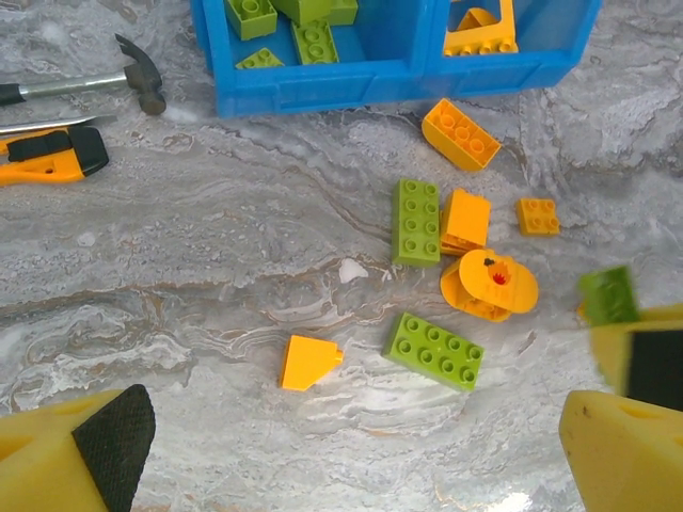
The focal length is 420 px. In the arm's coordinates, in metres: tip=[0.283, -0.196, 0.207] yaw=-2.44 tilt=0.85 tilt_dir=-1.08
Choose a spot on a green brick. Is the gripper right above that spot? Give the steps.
Green brick: at (432, 350)
Spot straight below the gripper: (281, 419)
Gap right in the image ≈ 0.098 m
Gap up in the image ≈ 0.044 m
Image right, in the arm's axes = (cos(yaw), sin(yaw)) = (cos(-2.44), sin(-2.44)) = (-0.764, -0.645)
Image up, in the arm's axes = (-sin(yaw), cos(yaw)) = (0.645, -0.764)
Move = gap right × image right + gap up × image up = 0.098 × (-0.764, -0.645) + 0.044 × (0.645, -0.764) = (-0.046, -0.097) m
New position = tip + move = (0.283, -0.196) + (-0.046, -0.097) = (0.237, -0.293) m
Length of the move = √((-0.046)² + (-0.097)²) = 0.107 m
Lined up (within 0.02 m)? 0.107 ≥ 0.02, so no
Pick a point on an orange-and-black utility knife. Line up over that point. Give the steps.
Orange-and-black utility knife: at (48, 155)
Spot straight below the gripper: (281, 419)
Gap right in the image ≈ -0.164 m
Gap up in the image ≈ 0.159 m
Image right, in the arm's axes = (cos(yaw), sin(yaw)) = (cos(-2.44), sin(-2.44)) = (-0.764, -0.645)
Image up, in the arm's axes = (-sin(yaw), cos(yaw)) = (0.645, -0.764)
Move = gap right × image right + gap up × image up = -0.164 × (-0.764, -0.645) + 0.159 × (0.645, -0.764) = (0.228, -0.016) m
New position = tip + move = (0.283, -0.196) + (0.228, -0.016) = (0.511, -0.212) m
Length of the move = √(0.228² + (-0.016)²) = 0.229 m
Lined up before the move (within 0.02 m)? 0.229 ≥ 0.02, so no
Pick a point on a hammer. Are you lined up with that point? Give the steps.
Hammer: at (139, 75)
Spot straight below the gripper: (281, 419)
Gap right in the image ≈ -0.121 m
Gap up in the image ≈ 0.233 m
Image right, in the arm's axes = (cos(yaw), sin(yaw)) = (cos(-2.44), sin(-2.44)) = (-0.764, -0.645)
Image up, in the arm's axes = (-sin(yaw), cos(yaw)) = (0.645, -0.764)
Move = gap right × image right + gap up × image up = -0.121 × (-0.764, -0.645) + 0.233 × (0.645, -0.764) = (0.243, -0.100) m
New position = tip + move = (0.283, -0.196) + (0.243, -0.100) = (0.526, -0.296) m
Length of the move = √(0.243² + (-0.100)²) = 0.263 m
Lined up (within 0.02 m)? 0.263 ≥ 0.02, so no
